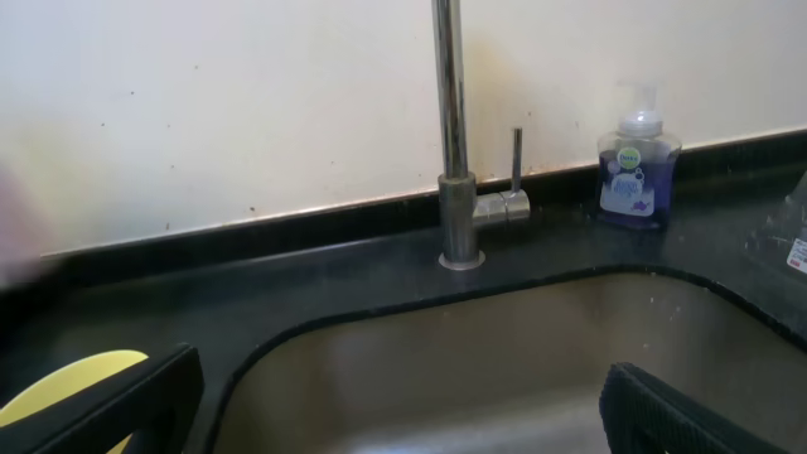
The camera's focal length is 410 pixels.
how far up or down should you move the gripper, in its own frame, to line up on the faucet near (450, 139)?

3.7 centimetres down.

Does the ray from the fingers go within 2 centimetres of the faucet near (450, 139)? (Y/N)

N.

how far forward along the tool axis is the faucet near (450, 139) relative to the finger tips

31.8 centimetres.

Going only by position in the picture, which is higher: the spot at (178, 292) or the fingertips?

The spot at (178, 292).

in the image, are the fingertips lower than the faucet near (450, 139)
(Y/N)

Y.

